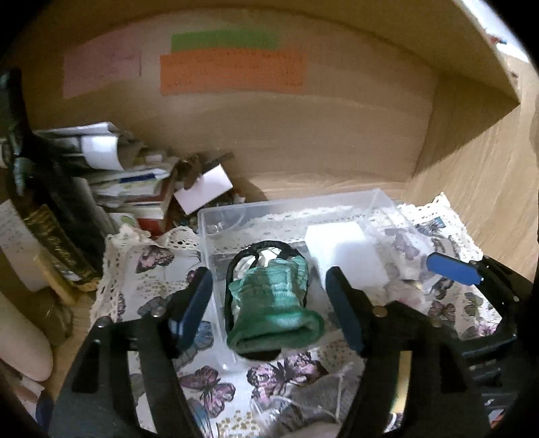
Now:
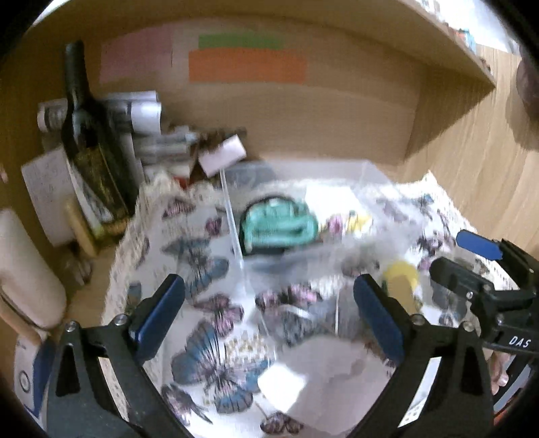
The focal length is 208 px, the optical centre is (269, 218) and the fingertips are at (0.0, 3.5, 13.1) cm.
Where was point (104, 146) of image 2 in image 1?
[54, 196]
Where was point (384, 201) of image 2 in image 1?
[395, 232]
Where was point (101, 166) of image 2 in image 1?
[52, 227]
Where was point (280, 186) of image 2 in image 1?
[275, 219]
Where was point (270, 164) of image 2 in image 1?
[262, 194]
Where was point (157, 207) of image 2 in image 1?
[130, 258]
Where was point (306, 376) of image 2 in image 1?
out of view
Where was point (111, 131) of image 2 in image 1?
[59, 177]
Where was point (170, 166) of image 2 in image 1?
[139, 210]
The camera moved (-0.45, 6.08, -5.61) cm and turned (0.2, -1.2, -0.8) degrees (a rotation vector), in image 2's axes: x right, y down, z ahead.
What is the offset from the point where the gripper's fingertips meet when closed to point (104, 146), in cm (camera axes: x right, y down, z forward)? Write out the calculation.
Same point in image 1: (54, 196)
Lens distortion: too large to triangulate
Depth by eye: about 15.8 cm
Right of the camera: about -17.6 cm
Down from the camera: about -7.6 cm
Offset = (right, down, depth) - fingertips = (-17.6, -7.6, 15.8) - (0.0, 3.5, 13.1) = (-17.6, -11.1, 2.7) cm
If I closed now, would that point be between the fingertips? no
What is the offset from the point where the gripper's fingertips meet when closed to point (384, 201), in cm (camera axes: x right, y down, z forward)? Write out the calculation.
Same point in image 1: (395, 232)
Lens distortion: too large to triangulate
Depth by eye: about 30.5 cm
Right of the camera: about 19.1 cm
Down from the camera: about -2.7 cm
Offset = (right, down, depth) - fingertips = (19.1, -2.7, 30.5) - (0.0, 3.5, 13.1) = (19.1, -6.2, 17.4) cm
If I closed now, would that point be between the fingertips? no
